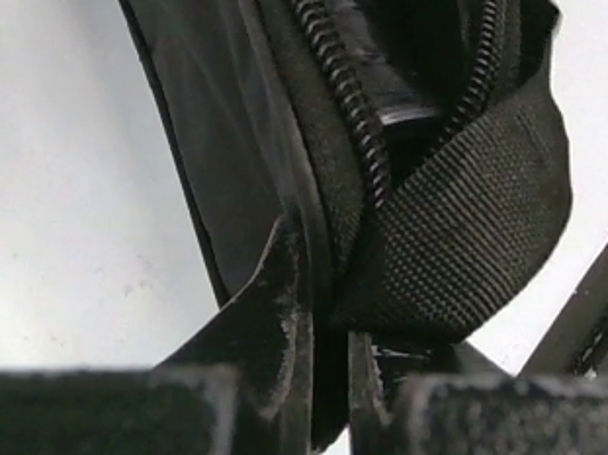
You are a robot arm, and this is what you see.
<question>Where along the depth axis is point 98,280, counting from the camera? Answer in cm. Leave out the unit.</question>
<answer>34.8</answer>
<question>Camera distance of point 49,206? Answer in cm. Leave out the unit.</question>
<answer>35.9</answer>
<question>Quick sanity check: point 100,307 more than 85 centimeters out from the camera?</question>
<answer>No.</answer>
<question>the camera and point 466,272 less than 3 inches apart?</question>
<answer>No.</answer>
